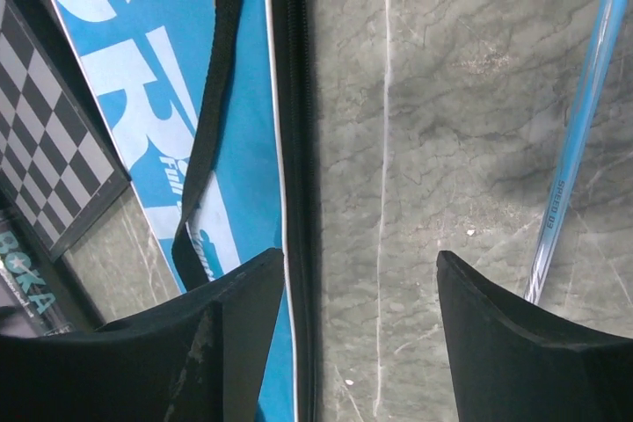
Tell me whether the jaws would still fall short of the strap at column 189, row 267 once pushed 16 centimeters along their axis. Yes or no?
No.
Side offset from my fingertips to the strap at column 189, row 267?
Left 14.5 centimeters.
